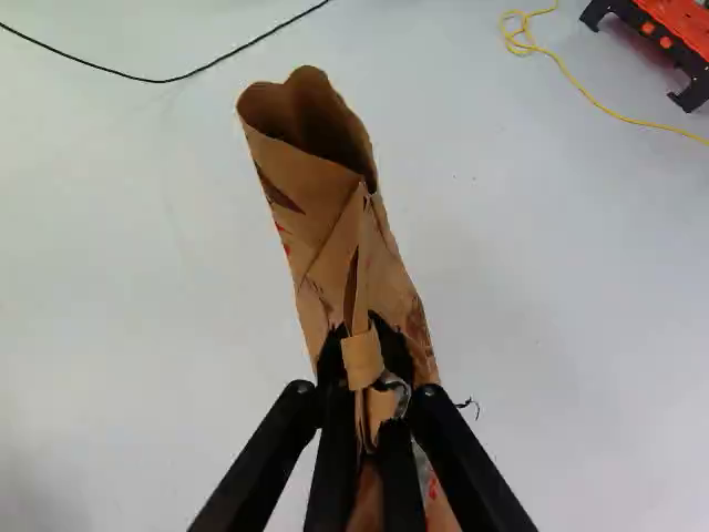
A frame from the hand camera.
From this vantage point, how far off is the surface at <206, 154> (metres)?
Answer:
1.001 m
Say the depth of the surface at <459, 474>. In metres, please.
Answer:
0.093 m
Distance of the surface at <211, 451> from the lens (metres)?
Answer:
0.710 m
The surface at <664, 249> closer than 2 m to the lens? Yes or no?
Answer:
Yes
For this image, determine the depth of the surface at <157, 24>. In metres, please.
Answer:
1.223 m
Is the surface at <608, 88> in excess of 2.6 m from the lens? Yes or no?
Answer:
No
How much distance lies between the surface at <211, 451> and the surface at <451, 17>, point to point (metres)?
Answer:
2.003 m
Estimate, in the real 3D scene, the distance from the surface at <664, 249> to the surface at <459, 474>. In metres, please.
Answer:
1.337 m
